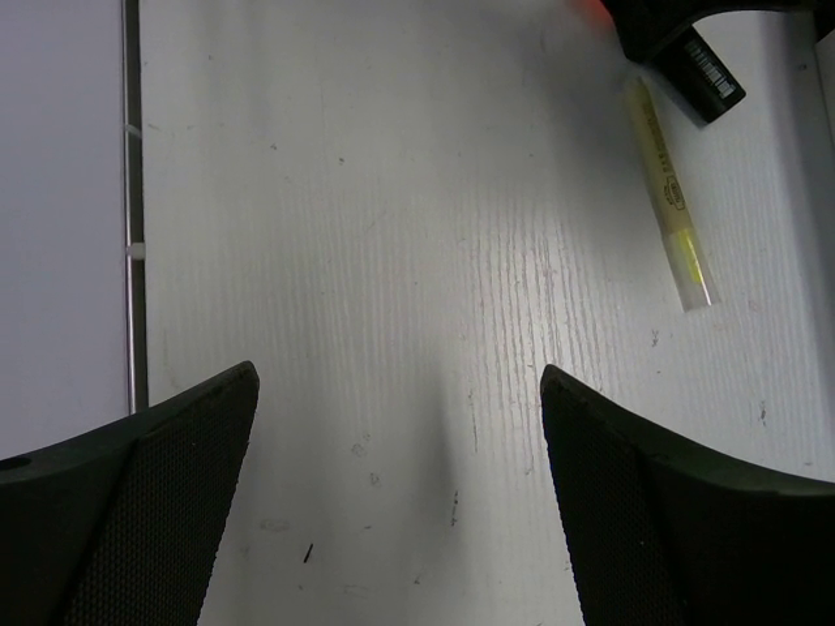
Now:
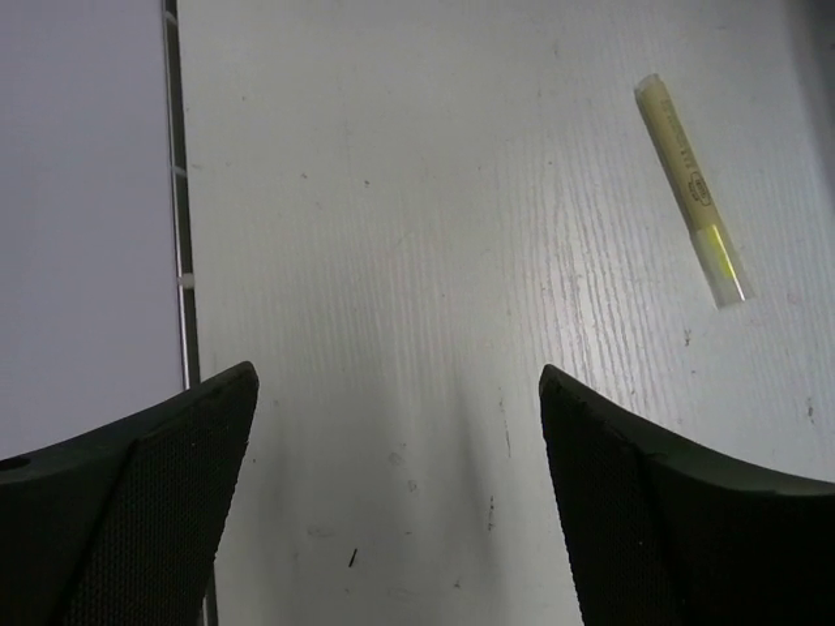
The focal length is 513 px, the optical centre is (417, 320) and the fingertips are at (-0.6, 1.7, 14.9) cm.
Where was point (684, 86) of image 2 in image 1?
[664, 91]
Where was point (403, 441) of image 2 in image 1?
[367, 432]
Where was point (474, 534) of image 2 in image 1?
[436, 529]
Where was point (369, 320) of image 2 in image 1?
[337, 304]
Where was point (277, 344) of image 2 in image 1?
[235, 326]
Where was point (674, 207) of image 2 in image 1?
[648, 209]
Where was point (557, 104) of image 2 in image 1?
[541, 96]
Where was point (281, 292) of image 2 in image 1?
[242, 270]
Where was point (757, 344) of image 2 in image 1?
[718, 348]
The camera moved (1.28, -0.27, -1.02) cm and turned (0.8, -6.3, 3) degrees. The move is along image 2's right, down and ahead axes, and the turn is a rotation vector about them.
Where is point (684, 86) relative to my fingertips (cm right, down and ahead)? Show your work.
Match in image 1: (664, 91)
Lens distortion: small
Corrected for the turn = (664, 91) rotated by (-0.8, 6.3, -3) degrees = (723, 71)
Shift in x = 723 − 684 = 39 px
Pixels from centre = 723 − 417 = 306 px
Depth = (focal length × move right − pixels from centre × move ahead) / shift = (513 × 1.28 − 306 × (-1.02)) / 39 = (656.64 − (-312.12)) / 39 = 968.76 / 39 = 24.8 cm
Right of the camera ≈ 13.1 cm
Down from the camera ≈ -11.5 cm
Offset = (right, down, depth) − fingertips = (13.1, -11.5, 24.8) − (-0.6, 1.7, 14.9) = (13.7, -13.2, 9.9) cm
Between the fingers? no
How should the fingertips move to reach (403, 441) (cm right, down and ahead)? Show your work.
Match in image 1: (367, 432)
Lens distortion: small
Corrected for the turn = (367, 432) rotated by (-0.8, 6.3, -3) degrees = (430, 440)
Shift in x = 430 − 403 = 27 px
Pixels from centre = 430 − 417 = 13 px
Depth = (focal length × move right − pixels from centre × move ahead) / shift = (513 × 1.28 − 13 × (-1.02)) / 27 = (656.64 − (-13.26)) / 27 = 669.9 / 27 = 24.8 cm
Right of the camera = (x − centre x) × depth / focal length = (403 − 417) × 24.8 / 513 = -0.7 cm
Down from the camera = (y − centre y) × depth / focal length = (441 − 320) × 24.8 / 513 = 5.8 cm
Offset = (right, down, depth) − fingertips = (-0.7, 5.8, 24.8) − (-0.6, 1.7, 14.9) = (-0.1, 4.1, 9.9) cm
Between the fingers? no
